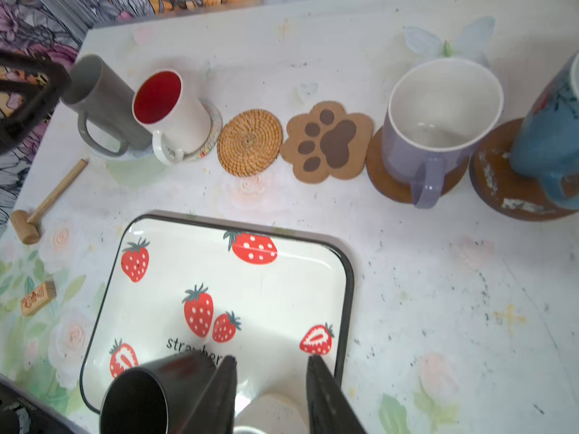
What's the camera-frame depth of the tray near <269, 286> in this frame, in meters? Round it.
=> About 0.31 meters.
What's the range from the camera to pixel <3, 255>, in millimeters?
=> Somewhere near 445 millimeters.
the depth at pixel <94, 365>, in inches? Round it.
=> Looks like 13 inches.
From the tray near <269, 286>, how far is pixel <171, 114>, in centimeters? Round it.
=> The distance is about 25 centimeters.
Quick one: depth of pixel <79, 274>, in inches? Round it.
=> Somewhere near 15 inches.
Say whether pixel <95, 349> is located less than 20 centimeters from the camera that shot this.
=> no
